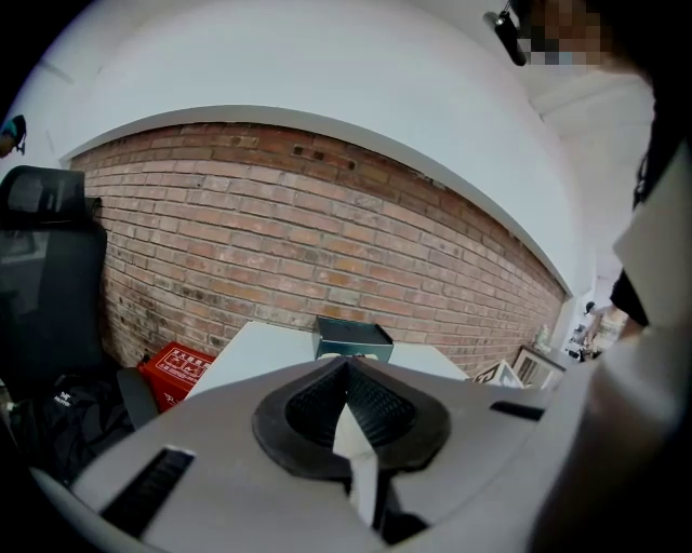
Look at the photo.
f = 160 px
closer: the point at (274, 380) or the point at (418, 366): The point at (274, 380)
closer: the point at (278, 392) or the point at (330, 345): The point at (278, 392)
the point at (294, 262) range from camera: 0.538 m
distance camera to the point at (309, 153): 0.483 m
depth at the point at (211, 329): 0.521 m
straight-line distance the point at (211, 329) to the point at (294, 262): 0.441 m
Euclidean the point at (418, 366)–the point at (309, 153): 0.857 m
